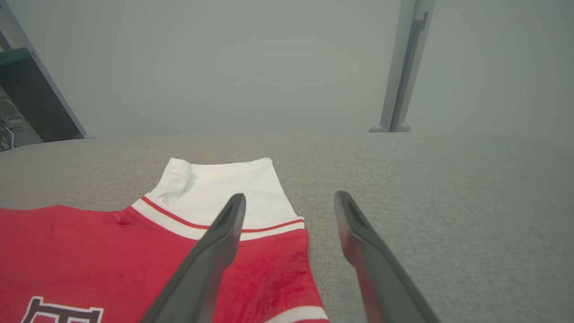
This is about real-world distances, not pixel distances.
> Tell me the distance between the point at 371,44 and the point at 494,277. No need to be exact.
51 centimeters.
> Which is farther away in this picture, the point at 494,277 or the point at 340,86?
The point at 340,86.
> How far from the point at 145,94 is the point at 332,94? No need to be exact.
51 centimeters.
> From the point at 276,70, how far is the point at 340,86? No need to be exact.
17 centimeters.
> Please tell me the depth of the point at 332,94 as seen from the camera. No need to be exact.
59 centimeters.
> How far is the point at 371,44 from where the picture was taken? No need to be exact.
51 centimeters.
